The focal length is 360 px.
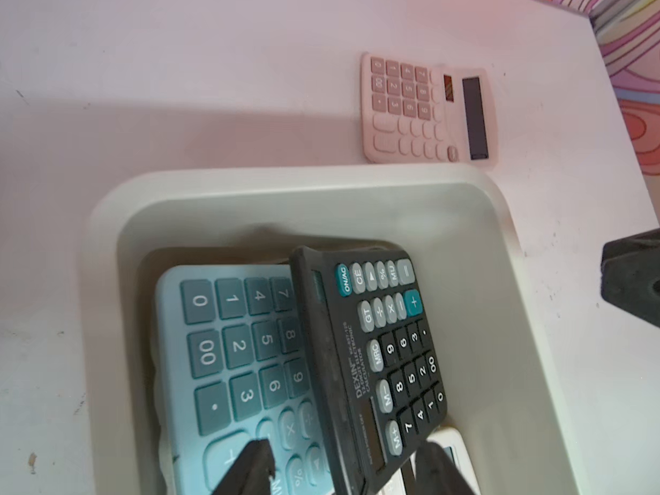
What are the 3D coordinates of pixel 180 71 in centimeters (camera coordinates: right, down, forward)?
(-12.7, -14.0, 31.4)

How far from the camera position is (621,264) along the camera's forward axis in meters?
0.14

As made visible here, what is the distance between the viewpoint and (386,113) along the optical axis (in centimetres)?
37.0

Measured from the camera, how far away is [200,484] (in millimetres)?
145

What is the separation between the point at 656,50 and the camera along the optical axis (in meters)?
0.61

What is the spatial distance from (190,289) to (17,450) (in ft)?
0.52

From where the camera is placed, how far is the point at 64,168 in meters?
0.26

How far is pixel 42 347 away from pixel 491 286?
0.28 metres

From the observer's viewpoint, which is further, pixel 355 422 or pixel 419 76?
pixel 419 76

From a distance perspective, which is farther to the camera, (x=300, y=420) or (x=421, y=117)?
(x=421, y=117)

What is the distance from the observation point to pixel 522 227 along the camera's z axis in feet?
1.40

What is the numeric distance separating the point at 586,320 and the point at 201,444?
0.46 m

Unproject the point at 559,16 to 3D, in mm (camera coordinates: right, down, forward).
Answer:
(380, -358, 596)

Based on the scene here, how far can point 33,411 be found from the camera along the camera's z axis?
8.63 inches

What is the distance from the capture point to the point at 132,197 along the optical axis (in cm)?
13.7

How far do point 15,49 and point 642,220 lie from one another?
0.75 meters

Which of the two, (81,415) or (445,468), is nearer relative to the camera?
(445,468)

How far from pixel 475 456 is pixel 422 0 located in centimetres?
48.6

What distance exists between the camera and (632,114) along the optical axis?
0.65 meters

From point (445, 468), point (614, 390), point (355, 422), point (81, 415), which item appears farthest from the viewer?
point (614, 390)

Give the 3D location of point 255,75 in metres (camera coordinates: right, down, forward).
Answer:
(-0.069, -0.149, 0.341)

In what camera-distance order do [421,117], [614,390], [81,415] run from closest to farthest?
1. [81,415]
2. [421,117]
3. [614,390]

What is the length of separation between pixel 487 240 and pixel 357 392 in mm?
120
